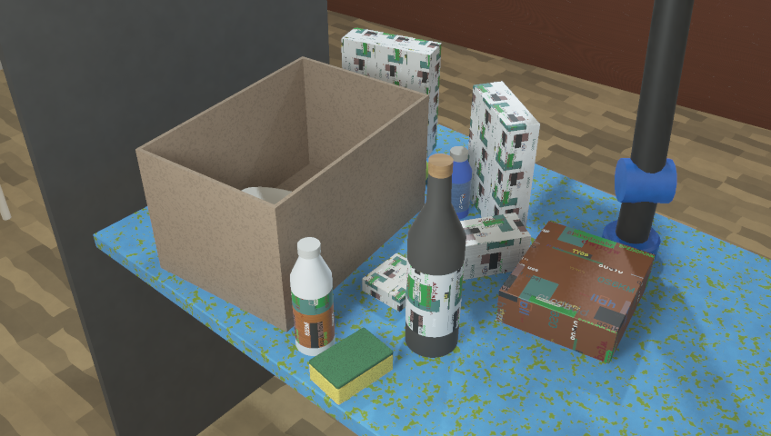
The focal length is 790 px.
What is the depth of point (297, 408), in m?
2.025
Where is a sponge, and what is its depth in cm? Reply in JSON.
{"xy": [351, 365], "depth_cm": 103.5}
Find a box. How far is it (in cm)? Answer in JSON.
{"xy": [494, 244], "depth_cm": 120.3}
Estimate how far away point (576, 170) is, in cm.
294.9
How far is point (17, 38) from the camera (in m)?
1.211
